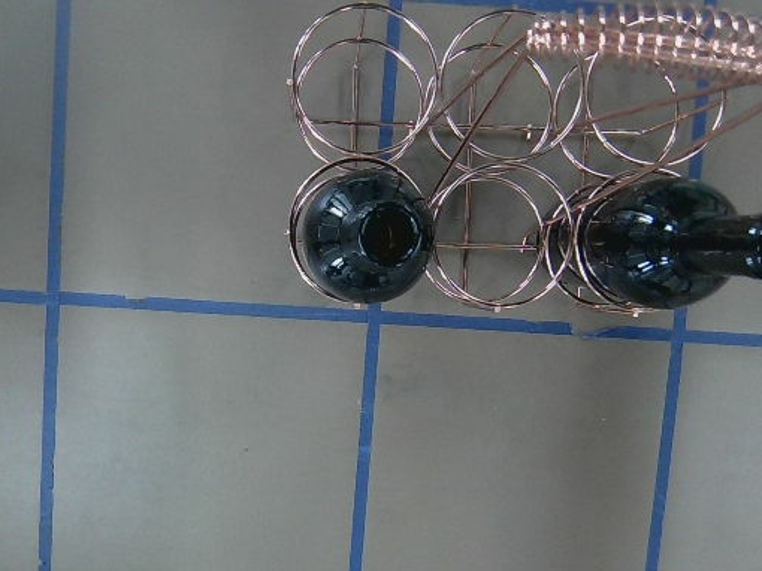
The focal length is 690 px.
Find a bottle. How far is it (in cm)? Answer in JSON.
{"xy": [369, 227], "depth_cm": 27.0}
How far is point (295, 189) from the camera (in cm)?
51.6
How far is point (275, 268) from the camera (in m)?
0.52
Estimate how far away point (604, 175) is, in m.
0.51
